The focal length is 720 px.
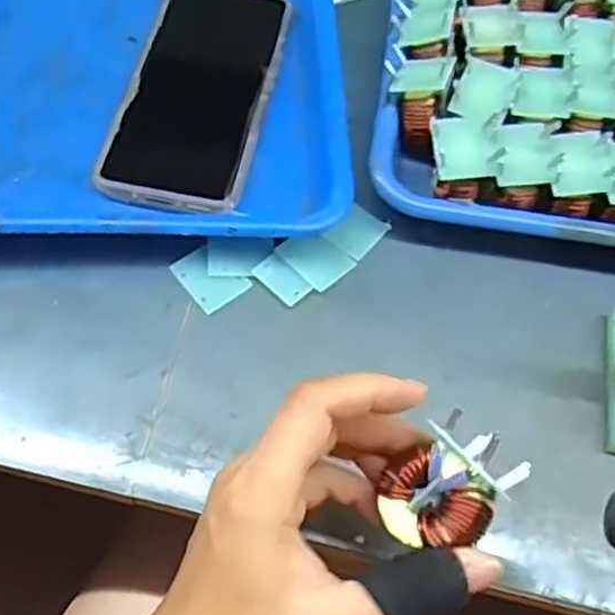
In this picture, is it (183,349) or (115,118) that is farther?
(115,118)

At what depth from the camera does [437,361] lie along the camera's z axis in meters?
0.36

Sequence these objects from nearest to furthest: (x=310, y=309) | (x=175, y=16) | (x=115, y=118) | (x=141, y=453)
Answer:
1. (x=141, y=453)
2. (x=310, y=309)
3. (x=115, y=118)
4. (x=175, y=16)

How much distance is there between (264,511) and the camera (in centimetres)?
23.2

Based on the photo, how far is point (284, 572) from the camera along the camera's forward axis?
0.762 ft

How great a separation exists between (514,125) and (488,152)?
0.02m

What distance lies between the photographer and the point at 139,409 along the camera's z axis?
339 mm

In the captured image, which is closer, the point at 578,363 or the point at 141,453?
the point at 141,453

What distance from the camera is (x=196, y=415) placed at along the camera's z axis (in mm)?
338

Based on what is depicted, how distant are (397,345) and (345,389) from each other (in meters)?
0.12

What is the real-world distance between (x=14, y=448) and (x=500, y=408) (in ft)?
0.76

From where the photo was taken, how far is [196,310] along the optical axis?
364mm

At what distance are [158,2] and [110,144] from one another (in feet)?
0.40

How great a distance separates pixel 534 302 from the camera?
0.38m

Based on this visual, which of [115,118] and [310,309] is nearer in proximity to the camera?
[310,309]

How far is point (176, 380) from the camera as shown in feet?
1.14

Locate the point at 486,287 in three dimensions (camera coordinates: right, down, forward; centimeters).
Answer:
(9.2, -1.0, 38.4)

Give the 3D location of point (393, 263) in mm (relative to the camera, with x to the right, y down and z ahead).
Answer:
(45, -23, 387)

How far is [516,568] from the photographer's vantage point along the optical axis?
0.32 meters

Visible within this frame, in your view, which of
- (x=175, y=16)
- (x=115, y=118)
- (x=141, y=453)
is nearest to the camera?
(x=141, y=453)

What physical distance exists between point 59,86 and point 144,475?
0.805ft

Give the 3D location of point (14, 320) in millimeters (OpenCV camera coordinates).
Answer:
(-149, 7, 356)
